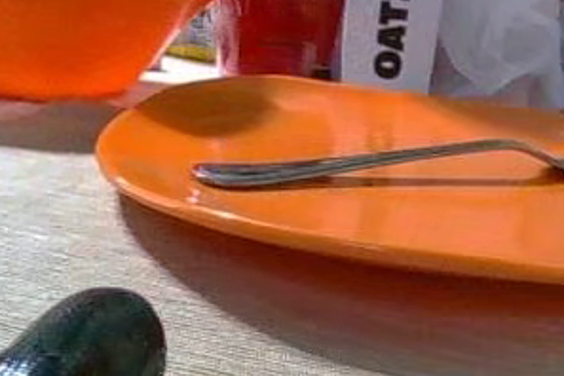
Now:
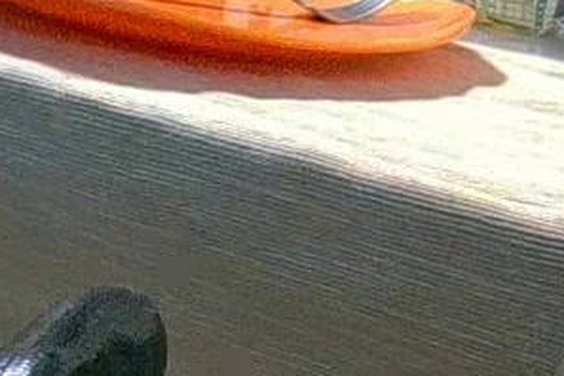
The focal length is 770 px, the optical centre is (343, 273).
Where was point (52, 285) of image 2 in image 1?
out of view
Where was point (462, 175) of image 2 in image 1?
out of view
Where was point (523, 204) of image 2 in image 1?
out of view
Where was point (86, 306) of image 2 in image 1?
on the gripper
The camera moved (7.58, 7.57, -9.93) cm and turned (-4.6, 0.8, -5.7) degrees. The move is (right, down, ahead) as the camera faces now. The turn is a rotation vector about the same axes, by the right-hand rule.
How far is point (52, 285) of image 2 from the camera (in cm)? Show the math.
Same point in image 1: out of view, so can't triangulate
Estimated depth ≈ 23.2 cm
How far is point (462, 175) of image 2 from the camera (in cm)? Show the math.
Same point in image 1: out of view, so can't triangulate
Estimated depth ≈ 19.5 cm
